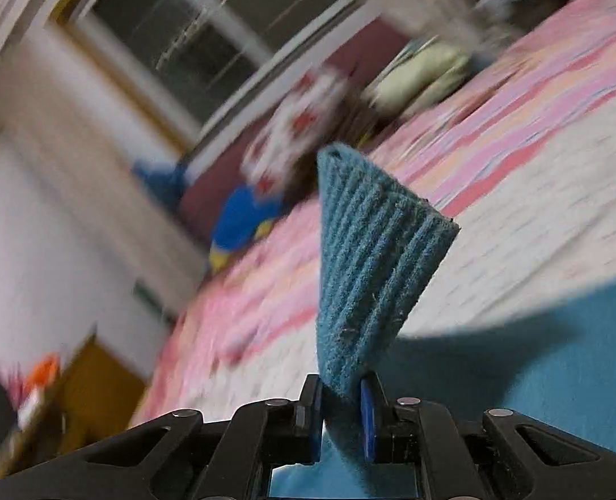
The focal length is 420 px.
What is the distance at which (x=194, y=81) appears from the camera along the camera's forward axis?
229.0 centimetres

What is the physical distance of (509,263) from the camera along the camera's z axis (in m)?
0.374

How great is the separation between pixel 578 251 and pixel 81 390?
4.931 ft

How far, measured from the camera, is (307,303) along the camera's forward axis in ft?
2.166

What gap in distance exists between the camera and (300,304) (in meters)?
0.682

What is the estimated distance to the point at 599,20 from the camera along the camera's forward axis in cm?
62.3

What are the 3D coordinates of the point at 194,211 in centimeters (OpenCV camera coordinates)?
(-63.1, -21.9, 227.7)

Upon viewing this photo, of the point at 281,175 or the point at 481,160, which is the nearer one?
the point at 481,160

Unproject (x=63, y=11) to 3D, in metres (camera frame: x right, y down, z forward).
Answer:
(-1.547, -1.503, 1.986)

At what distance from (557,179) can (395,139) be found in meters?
0.704

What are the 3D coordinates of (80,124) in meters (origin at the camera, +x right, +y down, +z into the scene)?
(-1.358, -0.759, 2.166)

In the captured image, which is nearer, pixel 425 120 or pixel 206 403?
pixel 206 403

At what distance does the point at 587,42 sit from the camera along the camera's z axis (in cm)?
59.5

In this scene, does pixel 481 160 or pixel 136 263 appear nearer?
pixel 481 160

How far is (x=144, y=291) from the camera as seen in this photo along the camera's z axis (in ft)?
7.948

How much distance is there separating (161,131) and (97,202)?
539 mm

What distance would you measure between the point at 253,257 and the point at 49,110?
190.7cm

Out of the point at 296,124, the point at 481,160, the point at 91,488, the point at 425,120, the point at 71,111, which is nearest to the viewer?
the point at 91,488

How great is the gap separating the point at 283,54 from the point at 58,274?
5.457 ft

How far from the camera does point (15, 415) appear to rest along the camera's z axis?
1.243 m

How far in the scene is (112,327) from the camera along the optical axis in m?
2.110

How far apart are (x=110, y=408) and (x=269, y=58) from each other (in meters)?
1.871

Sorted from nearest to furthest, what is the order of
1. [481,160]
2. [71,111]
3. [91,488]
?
[91,488] < [481,160] < [71,111]
